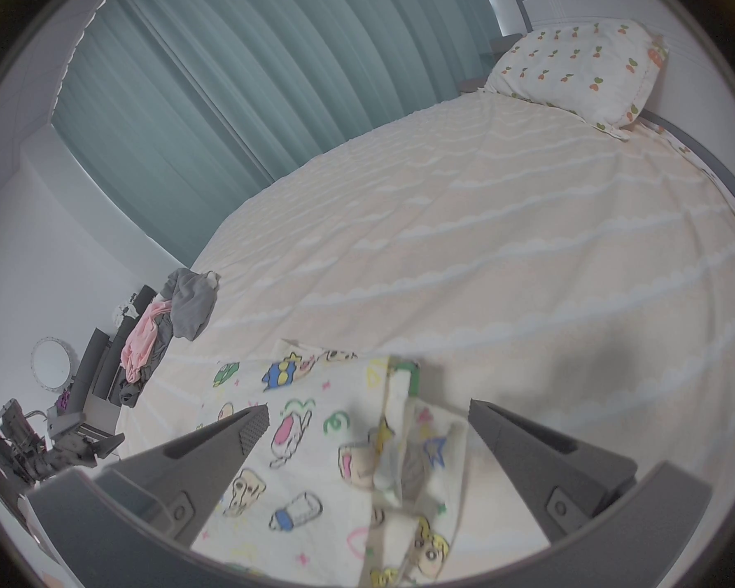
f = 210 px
- Distance from the spot at (276, 145) to the spot at (222, 224)?
Options: 0.18 m | 0.34 m | 1.14 m | 0.62 m
- 0.62 m
- Distance from the spot at (234, 209) to the spot at (214, 238)?
Options: 0.38 m | 0.62 m
- 0.62 m
- Distance from the spot at (176, 205) to the spot at (362, 300)?
Options: 1.37 m | 3.53 m | 2.20 m | 0.85 m
- 2.20 m
- does the spot at (276, 145) sit closer to the lens than the spot at (176, 205) does
Options: Yes | No
- Yes
- The spot at (442, 110) or the spot at (214, 238), which one's closer?
Options: the spot at (214, 238) | the spot at (442, 110)
- the spot at (442, 110)
- Compute the depth of the spot at (234, 209) in camera coordinates.
Options: 3.08 m | 1.51 m
- 1.51 m
- What distance separates the spot at (362, 300) from the camera?
Options: 0.24 m | 0.39 m
- 0.24 m
